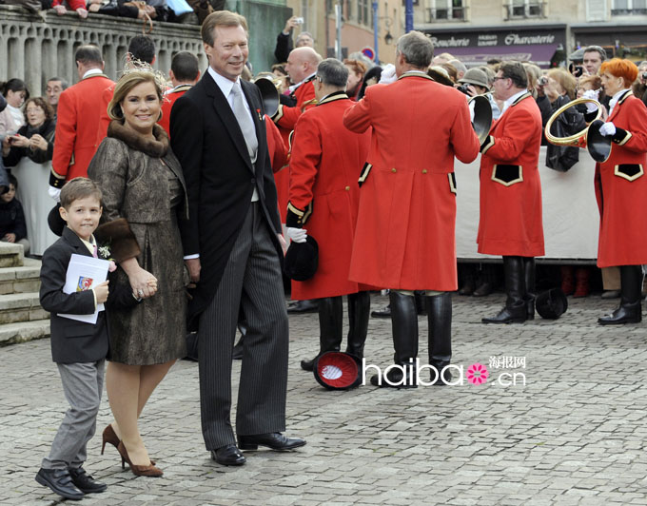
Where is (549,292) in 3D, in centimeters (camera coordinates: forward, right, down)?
(1070, 191, 33)

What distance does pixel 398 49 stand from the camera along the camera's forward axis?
813 centimetres

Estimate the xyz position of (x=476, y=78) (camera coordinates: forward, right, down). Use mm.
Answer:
(11164, 1349, -1543)

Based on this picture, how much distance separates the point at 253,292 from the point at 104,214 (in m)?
0.92

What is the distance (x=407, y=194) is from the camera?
7828 mm

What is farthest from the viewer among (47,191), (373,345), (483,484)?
(47,191)

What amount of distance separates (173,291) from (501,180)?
528 centimetres

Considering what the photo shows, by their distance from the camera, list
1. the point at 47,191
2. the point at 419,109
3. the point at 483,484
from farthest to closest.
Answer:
the point at 47,191 > the point at 419,109 > the point at 483,484

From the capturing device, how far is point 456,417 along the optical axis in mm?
7031

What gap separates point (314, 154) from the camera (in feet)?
26.9

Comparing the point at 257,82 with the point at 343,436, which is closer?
the point at 343,436

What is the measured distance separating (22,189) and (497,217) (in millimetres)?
4851

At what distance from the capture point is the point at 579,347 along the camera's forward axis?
935cm

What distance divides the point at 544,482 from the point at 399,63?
3.29 m

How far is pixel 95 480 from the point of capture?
5871 mm

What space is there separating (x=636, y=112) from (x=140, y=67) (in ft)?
17.2

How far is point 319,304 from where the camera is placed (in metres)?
8.38

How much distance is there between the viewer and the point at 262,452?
252 inches

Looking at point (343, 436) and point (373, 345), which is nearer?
point (343, 436)

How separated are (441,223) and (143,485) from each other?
2940 mm

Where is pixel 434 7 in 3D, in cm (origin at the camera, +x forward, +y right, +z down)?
(5706, 501, -1111)

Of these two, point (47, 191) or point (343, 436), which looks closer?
point (343, 436)

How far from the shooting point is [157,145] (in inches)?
232
